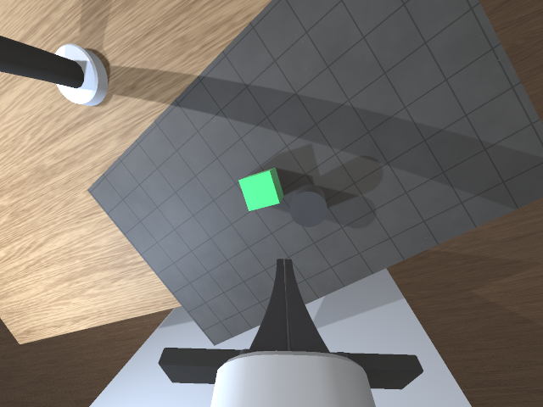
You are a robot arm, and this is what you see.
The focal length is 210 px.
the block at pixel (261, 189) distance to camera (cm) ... 30.5
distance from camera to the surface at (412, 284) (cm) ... 105.1
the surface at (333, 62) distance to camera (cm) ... 29.0
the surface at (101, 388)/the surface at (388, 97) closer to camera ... surface at (388, 97)
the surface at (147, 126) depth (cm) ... 36.8
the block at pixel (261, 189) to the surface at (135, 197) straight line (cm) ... 27.6
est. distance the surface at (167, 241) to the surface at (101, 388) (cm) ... 242.4
